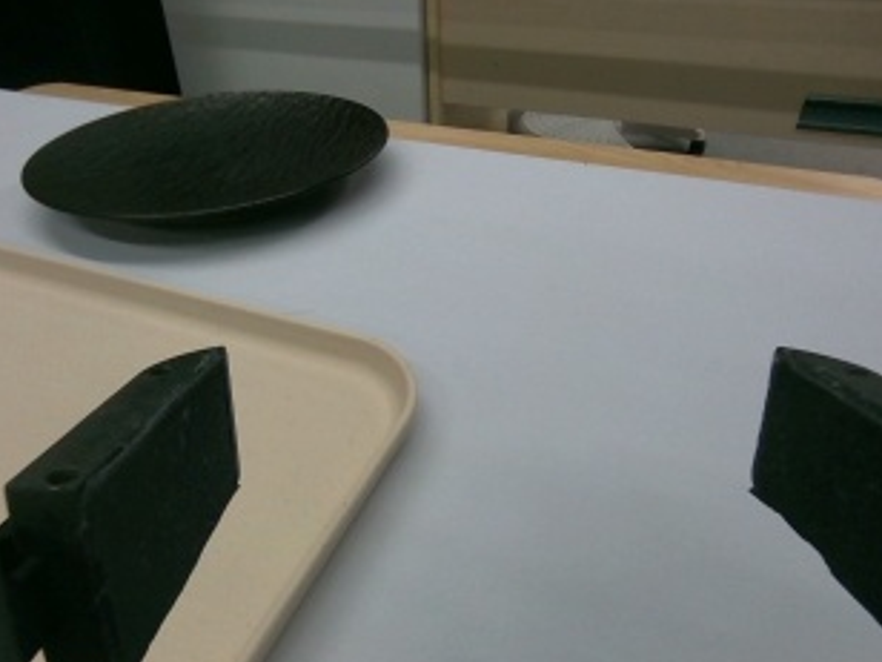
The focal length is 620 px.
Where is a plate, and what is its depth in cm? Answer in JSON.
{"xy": [204, 153], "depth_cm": 40.2}
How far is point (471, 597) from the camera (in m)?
0.162
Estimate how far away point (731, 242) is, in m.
0.314
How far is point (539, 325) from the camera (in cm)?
25.9
